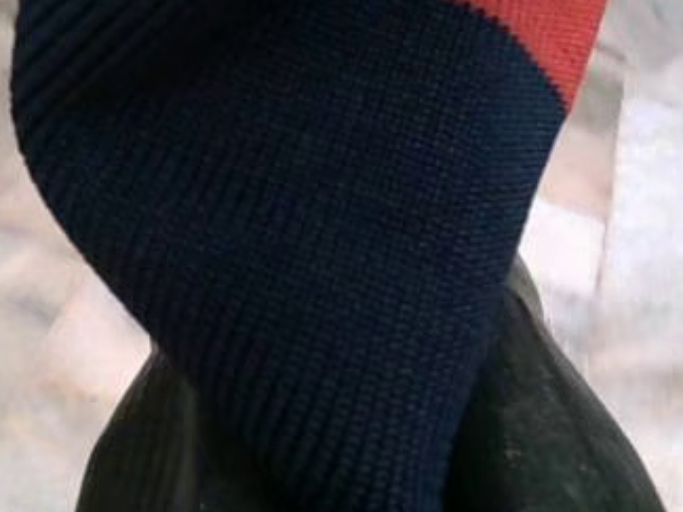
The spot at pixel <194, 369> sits 0.06 m from the camera.
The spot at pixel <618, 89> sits 1.06 m from the camera.
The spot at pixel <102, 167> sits 0.06 m from the camera.
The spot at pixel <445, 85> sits 0.06 m from the camera.
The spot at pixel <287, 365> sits 0.06 m from the camera.
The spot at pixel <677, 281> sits 0.91 m from the camera.
